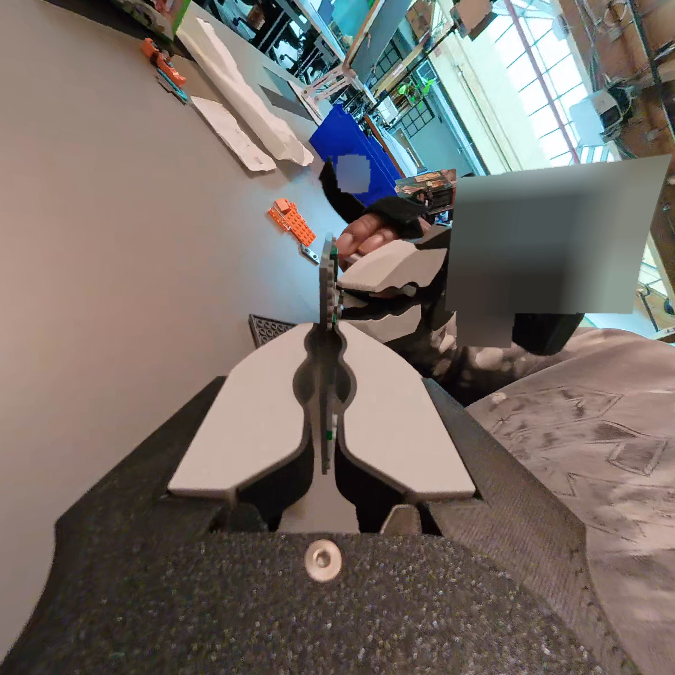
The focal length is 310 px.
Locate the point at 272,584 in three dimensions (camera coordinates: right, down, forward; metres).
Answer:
(-0.010, 0.037, 0.045)

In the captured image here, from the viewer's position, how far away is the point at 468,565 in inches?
1.90

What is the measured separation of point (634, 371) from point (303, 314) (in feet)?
1.165

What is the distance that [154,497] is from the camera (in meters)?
0.059

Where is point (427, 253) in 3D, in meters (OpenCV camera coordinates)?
(0.057, -0.052, 0.200)

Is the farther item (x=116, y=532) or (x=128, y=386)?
(x=128, y=386)

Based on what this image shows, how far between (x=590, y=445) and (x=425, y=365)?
21.0 cm

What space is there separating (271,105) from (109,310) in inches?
27.66

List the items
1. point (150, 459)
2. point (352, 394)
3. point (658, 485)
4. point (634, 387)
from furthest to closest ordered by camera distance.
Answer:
point (634, 387)
point (658, 485)
point (352, 394)
point (150, 459)

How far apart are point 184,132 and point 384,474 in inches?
15.27

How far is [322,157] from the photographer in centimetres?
80.5

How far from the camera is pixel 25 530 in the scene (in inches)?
4.10

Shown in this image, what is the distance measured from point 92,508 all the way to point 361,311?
6.32 inches

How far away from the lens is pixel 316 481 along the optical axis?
226 millimetres

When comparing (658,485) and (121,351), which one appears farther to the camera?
(658,485)

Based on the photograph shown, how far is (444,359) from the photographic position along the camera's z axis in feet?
1.507

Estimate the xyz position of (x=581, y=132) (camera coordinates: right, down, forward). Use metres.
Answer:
(3.028, -2.524, 4.030)

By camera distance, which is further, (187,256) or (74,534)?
(187,256)

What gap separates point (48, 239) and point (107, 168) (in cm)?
8.7

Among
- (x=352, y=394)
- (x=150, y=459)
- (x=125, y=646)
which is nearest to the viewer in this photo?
(x=125, y=646)

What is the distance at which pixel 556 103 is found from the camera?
4.831 metres

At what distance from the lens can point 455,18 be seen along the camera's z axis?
2.474 m

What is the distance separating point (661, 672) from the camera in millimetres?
170
